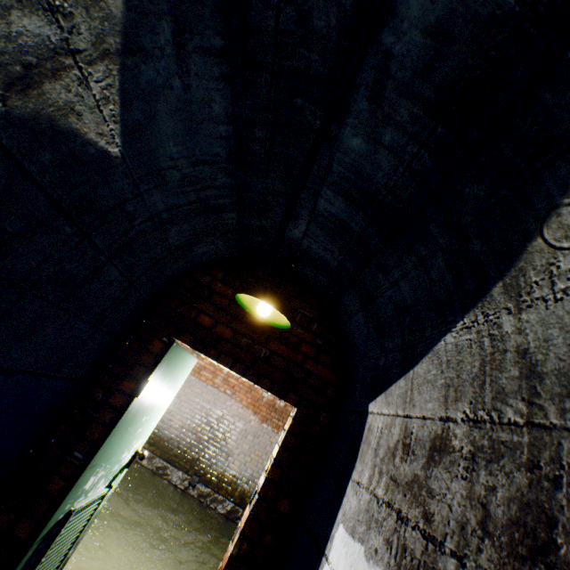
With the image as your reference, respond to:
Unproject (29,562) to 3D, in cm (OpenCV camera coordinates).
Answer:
(-159, 172, 177)

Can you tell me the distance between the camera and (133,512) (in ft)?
15.0

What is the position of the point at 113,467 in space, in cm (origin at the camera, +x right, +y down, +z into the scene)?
(-141, 150, 235)

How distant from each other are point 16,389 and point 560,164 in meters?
2.32

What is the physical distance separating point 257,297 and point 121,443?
66.0 inches

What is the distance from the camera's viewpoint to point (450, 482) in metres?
0.86

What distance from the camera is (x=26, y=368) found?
56.2 inches

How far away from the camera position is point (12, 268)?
3.64ft

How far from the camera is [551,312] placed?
2.38ft

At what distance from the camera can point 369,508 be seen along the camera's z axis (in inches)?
46.5

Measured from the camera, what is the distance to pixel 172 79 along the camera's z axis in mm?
1049

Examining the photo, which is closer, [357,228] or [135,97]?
[135,97]

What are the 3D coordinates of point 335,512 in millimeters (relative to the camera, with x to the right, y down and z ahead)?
(252, 1142, 1430)

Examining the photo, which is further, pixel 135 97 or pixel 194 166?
pixel 194 166

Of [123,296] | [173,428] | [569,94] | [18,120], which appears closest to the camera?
[569,94]

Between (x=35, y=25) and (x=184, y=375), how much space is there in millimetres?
2815

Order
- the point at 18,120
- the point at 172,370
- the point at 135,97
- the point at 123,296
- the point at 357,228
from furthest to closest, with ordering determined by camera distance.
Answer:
1. the point at 172,370
2. the point at 123,296
3. the point at 357,228
4. the point at 135,97
5. the point at 18,120

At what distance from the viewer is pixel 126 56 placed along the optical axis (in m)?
0.93

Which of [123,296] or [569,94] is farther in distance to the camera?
[123,296]

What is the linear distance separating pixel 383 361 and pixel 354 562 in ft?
2.85

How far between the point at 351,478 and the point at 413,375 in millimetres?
650

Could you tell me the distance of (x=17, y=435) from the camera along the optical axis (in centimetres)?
162

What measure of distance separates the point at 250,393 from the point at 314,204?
581cm
